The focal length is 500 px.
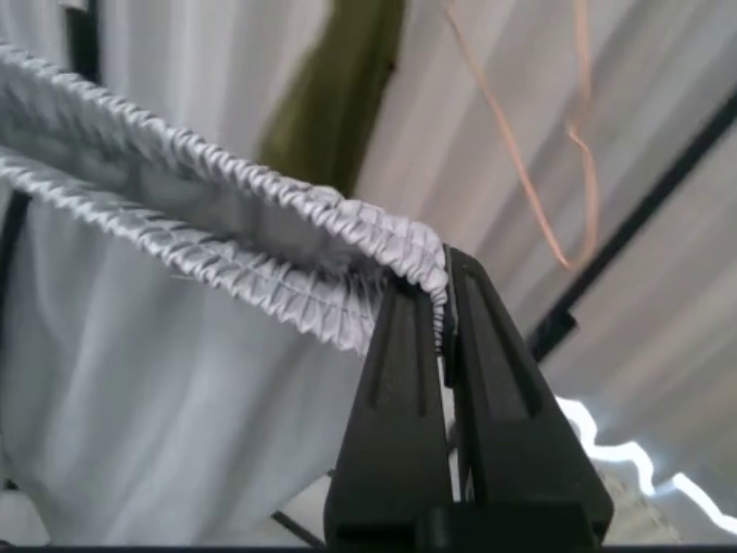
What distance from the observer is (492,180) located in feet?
3.964

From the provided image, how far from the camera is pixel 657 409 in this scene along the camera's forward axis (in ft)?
4.253

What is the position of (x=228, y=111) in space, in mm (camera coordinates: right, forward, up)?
(-408, 1467, 483)

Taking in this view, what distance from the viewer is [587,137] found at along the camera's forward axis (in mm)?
1046

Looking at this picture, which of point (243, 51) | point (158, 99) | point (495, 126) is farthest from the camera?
point (158, 99)

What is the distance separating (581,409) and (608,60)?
38.32 inches

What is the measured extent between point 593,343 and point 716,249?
1.277ft

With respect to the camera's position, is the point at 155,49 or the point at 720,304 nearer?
the point at 720,304

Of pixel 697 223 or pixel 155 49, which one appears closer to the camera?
pixel 697 223

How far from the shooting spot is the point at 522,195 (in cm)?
117.3

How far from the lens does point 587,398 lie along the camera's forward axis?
4.660 ft

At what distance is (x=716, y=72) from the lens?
88.7 cm

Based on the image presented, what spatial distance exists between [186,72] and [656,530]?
1647mm

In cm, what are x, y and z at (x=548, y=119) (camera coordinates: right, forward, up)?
(39.6, 106.2, 34.4)

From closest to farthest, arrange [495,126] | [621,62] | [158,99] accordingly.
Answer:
[621,62] < [495,126] < [158,99]

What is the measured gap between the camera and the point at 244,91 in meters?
1.426

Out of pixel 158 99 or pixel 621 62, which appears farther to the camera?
pixel 158 99

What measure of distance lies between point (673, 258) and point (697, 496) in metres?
0.783

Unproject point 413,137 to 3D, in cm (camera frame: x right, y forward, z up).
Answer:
(11.8, 126.7, 35.6)

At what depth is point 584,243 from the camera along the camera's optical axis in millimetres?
1169

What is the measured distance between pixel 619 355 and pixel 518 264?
37.3 centimetres

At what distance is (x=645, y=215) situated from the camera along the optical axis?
463mm

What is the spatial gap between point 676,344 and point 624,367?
159mm
